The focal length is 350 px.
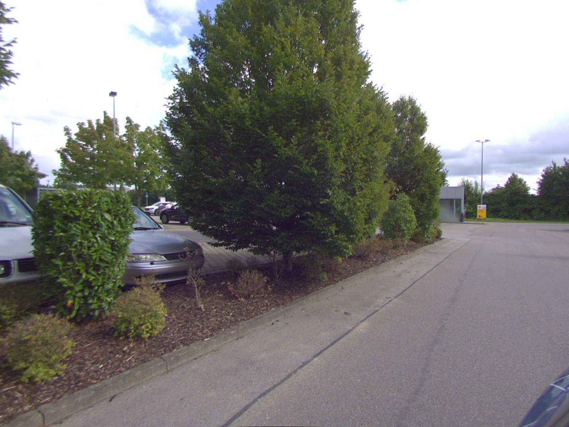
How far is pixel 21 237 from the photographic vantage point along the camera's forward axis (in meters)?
4.06

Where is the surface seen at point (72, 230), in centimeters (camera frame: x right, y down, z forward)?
(-213, 16, 349)

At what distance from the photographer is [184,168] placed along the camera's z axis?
6262mm

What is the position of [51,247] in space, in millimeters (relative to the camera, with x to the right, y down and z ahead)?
(-2388, 331, 3568)

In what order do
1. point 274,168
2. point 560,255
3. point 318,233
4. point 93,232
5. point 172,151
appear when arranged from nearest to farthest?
point 93,232
point 274,168
point 318,233
point 172,151
point 560,255

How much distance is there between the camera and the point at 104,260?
12.6ft

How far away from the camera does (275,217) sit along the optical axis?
550 cm

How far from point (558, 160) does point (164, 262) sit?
221 feet

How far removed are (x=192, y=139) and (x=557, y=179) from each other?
66733 millimetres

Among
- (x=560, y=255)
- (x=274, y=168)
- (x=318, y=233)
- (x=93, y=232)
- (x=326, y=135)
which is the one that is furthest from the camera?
(x=560, y=255)

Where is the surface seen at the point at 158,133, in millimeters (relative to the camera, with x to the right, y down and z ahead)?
(-2217, -1353, 6156)

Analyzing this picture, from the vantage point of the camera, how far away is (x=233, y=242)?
22.1 ft

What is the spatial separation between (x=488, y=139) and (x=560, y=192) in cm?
1274

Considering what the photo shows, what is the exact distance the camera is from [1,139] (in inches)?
1283

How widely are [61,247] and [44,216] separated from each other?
381mm

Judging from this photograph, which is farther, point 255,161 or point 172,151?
point 172,151

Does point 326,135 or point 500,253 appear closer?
point 326,135

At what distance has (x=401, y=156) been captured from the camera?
44.8 feet

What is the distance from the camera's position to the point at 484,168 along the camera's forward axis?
55.8 metres

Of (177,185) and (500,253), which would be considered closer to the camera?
(177,185)

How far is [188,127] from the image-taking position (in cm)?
584

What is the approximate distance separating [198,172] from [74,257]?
2810mm

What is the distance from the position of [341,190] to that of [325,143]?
84 centimetres
